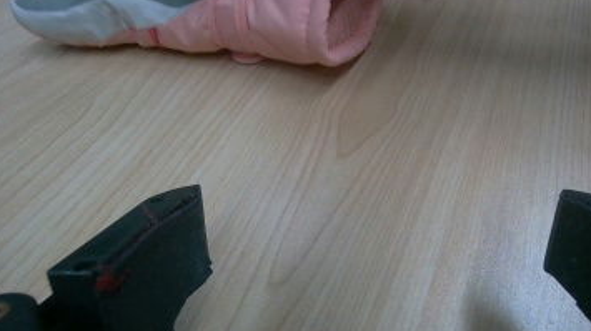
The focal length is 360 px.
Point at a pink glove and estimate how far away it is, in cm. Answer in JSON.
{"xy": [300, 27], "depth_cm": 15.0}
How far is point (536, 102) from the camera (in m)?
0.157
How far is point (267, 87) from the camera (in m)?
0.174
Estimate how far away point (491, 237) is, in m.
0.121
